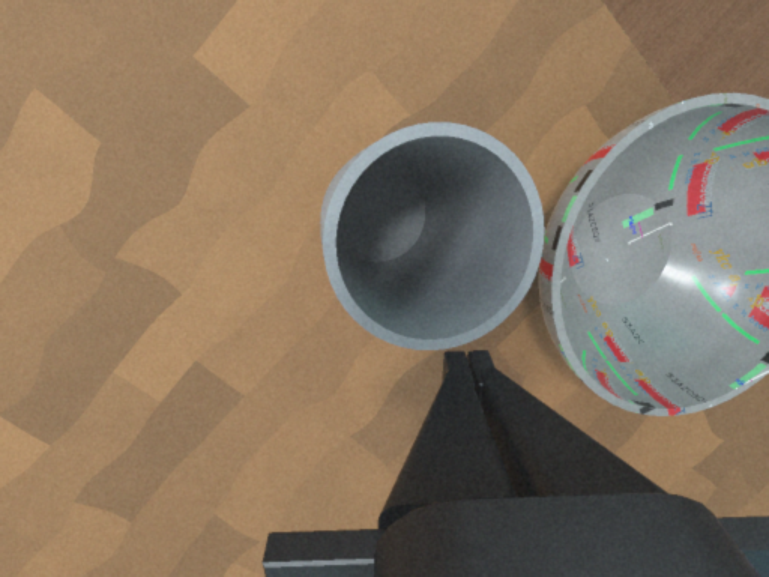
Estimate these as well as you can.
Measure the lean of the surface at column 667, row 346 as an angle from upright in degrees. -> 42
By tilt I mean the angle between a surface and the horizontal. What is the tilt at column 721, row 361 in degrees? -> 69
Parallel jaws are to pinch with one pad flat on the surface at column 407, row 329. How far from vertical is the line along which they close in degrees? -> 89
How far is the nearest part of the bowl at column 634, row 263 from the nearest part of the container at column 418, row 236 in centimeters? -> 4.5
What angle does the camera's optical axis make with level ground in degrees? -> 73
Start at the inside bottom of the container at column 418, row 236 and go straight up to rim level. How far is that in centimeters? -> 12.6
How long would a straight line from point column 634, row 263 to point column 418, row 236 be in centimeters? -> 15.4
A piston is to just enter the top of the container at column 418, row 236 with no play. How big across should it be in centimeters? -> 6.6
